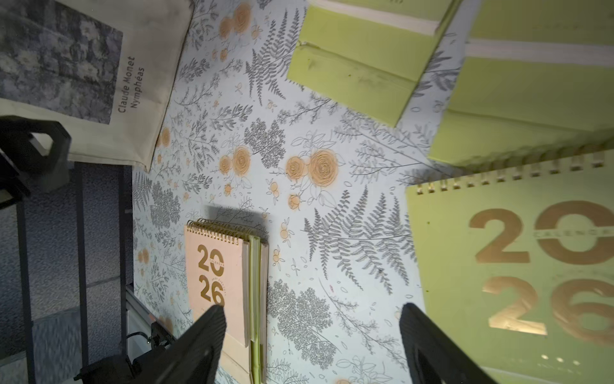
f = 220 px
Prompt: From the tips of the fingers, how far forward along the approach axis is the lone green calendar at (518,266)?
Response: 5 cm

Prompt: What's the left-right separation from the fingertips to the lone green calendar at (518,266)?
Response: right 14 cm

